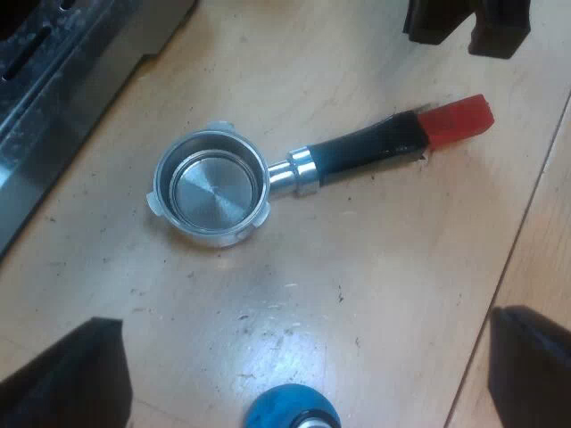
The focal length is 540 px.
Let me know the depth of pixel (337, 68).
~36.1 cm
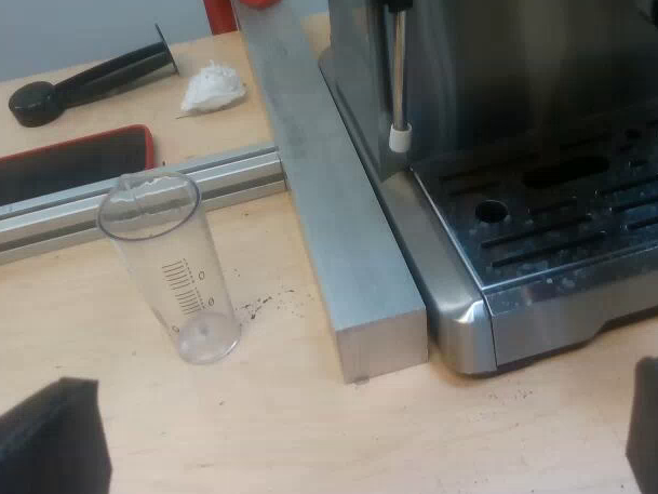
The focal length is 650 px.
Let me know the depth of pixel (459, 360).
~35.6 cm
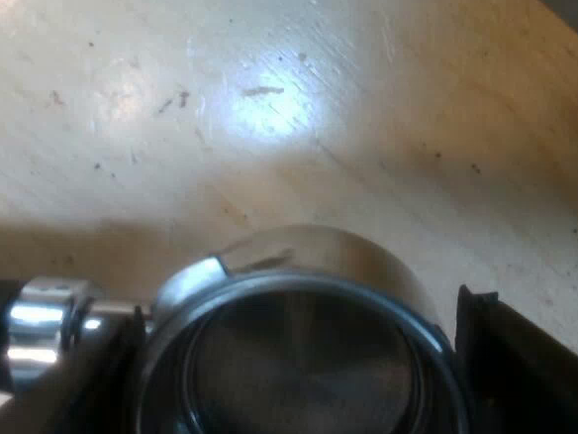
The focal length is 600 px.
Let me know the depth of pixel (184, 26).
~14.5 cm
